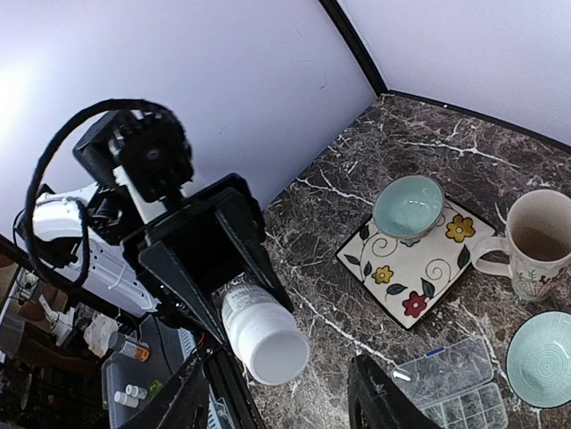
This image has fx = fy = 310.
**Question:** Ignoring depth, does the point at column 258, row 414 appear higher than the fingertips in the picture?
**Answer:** no

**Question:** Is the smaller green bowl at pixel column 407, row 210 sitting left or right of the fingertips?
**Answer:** right

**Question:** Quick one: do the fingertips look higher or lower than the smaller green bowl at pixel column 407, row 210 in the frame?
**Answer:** lower

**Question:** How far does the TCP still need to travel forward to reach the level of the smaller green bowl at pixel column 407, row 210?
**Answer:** 37.0 cm

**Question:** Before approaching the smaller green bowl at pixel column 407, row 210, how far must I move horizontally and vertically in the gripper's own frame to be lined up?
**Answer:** right by 21.3 cm, then down by 11.0 cm

